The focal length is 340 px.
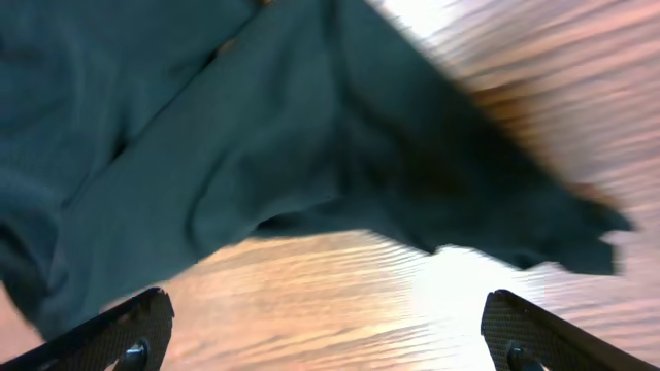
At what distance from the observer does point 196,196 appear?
244mm

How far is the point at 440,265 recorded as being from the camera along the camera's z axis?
223mm

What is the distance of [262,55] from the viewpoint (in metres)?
0.20

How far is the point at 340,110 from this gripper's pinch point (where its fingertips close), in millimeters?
129

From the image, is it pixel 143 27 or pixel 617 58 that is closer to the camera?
pixel 617 58

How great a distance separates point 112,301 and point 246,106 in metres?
0.26

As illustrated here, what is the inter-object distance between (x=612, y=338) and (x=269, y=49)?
27.3cm

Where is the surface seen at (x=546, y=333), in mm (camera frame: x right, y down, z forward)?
(46, 31, 69)

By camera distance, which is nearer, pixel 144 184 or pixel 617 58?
pixel 617 58

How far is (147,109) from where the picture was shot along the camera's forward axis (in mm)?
230

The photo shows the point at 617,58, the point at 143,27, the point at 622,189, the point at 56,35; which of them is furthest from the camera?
the point at 56,35

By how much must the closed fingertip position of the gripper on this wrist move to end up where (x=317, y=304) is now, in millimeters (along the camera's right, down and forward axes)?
(-8, 65, 182)

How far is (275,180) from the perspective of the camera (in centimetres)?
22.4

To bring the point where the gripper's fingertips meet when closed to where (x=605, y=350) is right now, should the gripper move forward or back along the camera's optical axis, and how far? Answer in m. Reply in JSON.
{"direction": "back", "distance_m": 0.035}

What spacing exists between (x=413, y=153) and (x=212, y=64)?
133mm

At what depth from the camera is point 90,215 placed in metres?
0.30

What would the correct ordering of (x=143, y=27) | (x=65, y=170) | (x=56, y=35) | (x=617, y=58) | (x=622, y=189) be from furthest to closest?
1. (x=65, y=170)
2. (x=56, y=35)
3. (x=143, y=27)
4. (x=622, y=189)
5. (x=617, y=58)

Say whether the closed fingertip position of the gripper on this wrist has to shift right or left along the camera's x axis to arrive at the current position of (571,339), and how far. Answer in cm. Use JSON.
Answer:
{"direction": "right", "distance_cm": 4.7}

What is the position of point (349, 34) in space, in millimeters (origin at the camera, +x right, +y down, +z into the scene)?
(12, -80, 178)

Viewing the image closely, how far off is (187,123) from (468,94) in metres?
0.17

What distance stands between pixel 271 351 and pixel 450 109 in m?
0.28

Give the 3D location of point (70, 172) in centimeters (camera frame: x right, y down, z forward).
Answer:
(-21.7, -1.0, 28.0)

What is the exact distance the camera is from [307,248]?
0.835ft

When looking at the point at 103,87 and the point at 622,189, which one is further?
the point at 103,87

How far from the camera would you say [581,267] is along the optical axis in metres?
0.19

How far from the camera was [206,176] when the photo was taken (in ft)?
0.77

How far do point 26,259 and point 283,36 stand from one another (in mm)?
382
